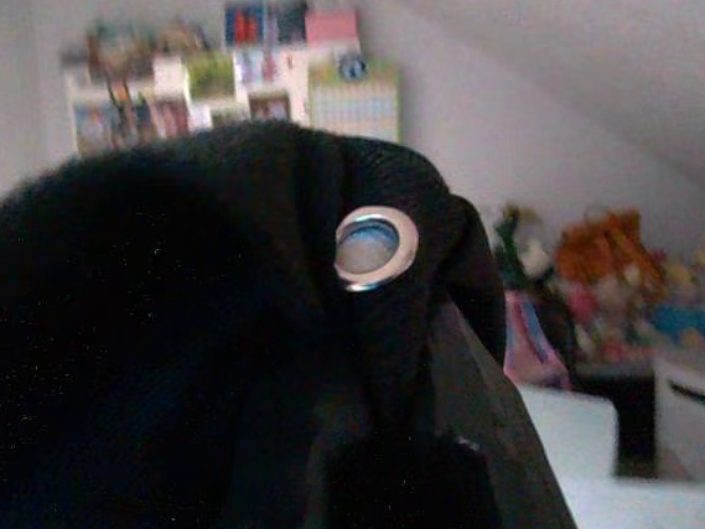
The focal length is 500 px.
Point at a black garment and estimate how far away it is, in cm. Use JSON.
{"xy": [160, 383], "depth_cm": 6.8}
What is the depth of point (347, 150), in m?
0.078
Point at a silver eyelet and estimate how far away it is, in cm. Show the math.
Position in the image: (376, 237)
Endpoints: (337, 249), (416, 249)
Size in pixels = 416 - 337 = 79 px
Physical size ≈ 1.1 cm
Depth = focal length · physical size / size in pixels = 500 · 1.1 / 79 = 7.0 cm
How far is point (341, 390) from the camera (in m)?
0.061
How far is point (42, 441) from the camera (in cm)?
6.7
